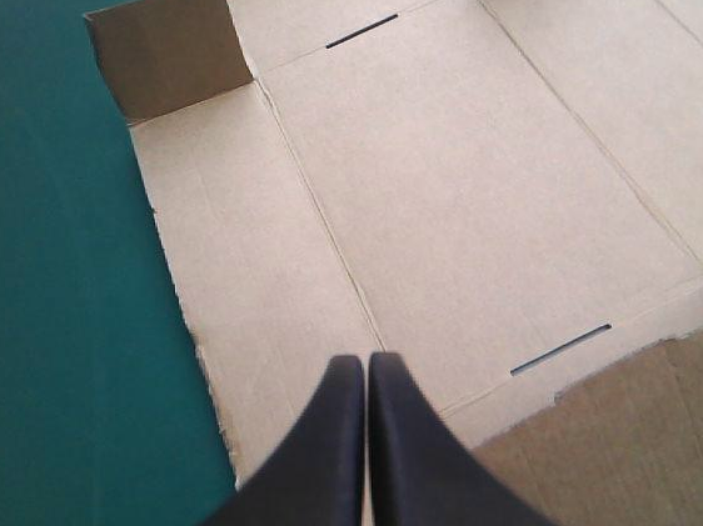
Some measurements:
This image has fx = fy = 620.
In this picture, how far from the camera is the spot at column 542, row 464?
Around 26.3 centimeters
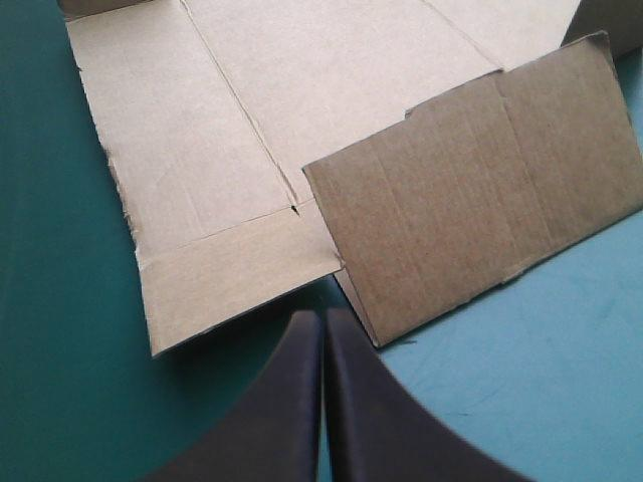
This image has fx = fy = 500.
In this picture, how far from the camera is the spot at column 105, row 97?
Around 37.2 centimeters
